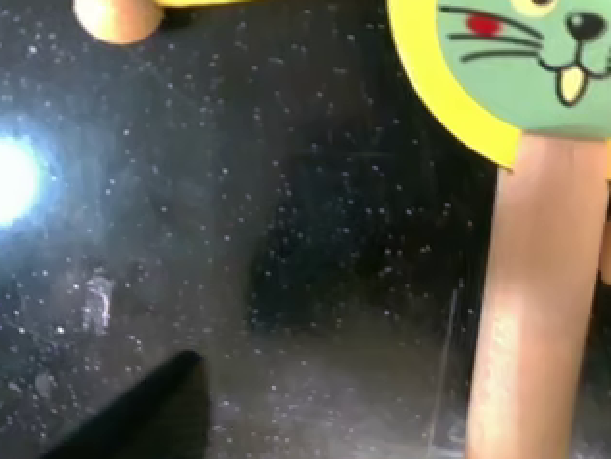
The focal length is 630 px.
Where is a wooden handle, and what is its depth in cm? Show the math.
Position in the image: (552, 195)
Endpoints: (481, 321), (585, 334)
Apparent span = √((585 - 481)² + (334 - 321)²) = 105 px
Physical span ≈ 1.4 cm
Depth = focal length · physical span / apparent span = 630 · 1.4 / 105 = 8.4 cm
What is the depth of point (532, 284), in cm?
8.6
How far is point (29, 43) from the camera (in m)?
0.100
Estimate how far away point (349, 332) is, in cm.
10.7
